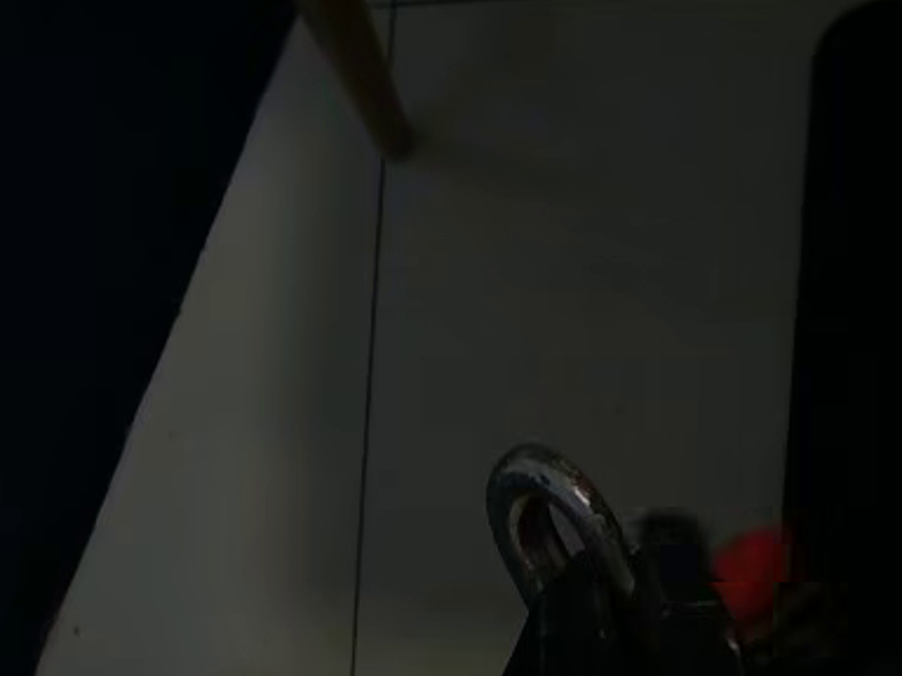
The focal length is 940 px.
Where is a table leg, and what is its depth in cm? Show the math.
Location: (341, 26)
Opposite edges: (312, 39), (370, 7)
Size in the image = √((370 − 312)² + (39 − 7)²) = 66 px
True size ≈ 3.7 cm
Depth = focal length × true size / size in the image = 940 × 3.7 / 66 = 52.7 cm
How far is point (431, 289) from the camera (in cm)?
66.7
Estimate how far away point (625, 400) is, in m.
0.632
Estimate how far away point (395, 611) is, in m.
0.674
